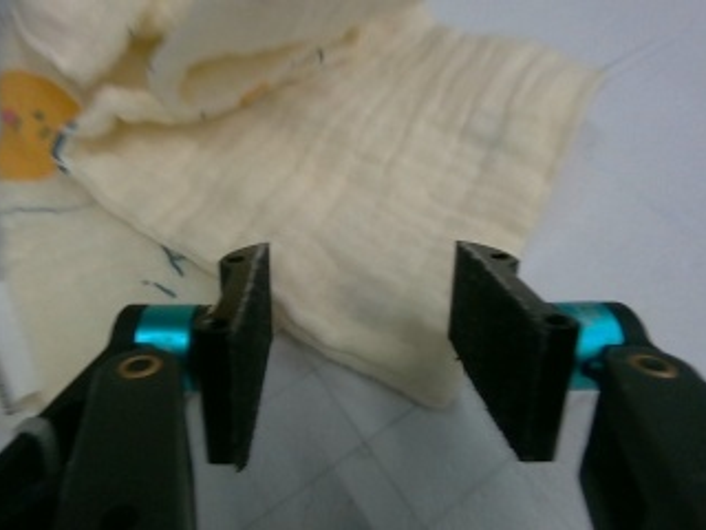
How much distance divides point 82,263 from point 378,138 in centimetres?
9.2

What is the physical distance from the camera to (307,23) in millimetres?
118

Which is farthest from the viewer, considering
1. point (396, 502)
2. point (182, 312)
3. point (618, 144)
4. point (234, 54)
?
point (618, 144)

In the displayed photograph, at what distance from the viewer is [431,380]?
0.108 meters

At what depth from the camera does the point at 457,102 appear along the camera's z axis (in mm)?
160

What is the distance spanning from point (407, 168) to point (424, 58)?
54mm

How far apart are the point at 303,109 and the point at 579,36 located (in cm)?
11.0

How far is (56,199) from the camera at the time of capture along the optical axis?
0.128 meters

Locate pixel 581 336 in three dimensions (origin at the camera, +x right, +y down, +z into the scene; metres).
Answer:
(0.033, 0.011, 0.073)

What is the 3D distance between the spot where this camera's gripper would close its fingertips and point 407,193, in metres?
0.041

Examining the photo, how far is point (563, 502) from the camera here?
99 mm

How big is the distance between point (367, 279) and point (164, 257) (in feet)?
0.174

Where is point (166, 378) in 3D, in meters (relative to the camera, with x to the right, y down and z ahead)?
(-0.025, 0.015, 0.061)

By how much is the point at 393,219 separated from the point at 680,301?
0.243 feet

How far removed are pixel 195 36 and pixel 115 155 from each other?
41 millimetres

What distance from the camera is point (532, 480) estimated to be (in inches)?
3.97

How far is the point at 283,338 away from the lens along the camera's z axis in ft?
0.368

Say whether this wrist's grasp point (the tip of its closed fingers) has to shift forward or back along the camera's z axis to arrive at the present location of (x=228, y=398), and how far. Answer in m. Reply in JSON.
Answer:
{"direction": "back", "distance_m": 0.046}

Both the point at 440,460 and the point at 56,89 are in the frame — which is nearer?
the point at 440,460

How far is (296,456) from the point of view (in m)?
0.099

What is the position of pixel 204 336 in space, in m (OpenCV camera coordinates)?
(-0.021, 0.010, 0.067)

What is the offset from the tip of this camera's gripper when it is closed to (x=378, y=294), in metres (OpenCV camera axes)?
(0.007, 0.001, 0.008)

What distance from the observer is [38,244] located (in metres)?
0.120

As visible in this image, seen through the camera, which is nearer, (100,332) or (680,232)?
(100,332)

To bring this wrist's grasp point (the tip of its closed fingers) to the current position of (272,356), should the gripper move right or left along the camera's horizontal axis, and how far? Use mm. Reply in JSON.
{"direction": "left", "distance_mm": 18}

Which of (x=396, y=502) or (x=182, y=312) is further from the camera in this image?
(x=396, y=502)

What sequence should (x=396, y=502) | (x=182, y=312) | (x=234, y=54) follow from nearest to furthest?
(x=182, y=312), (x=396, y=502), (x=234, y=54)
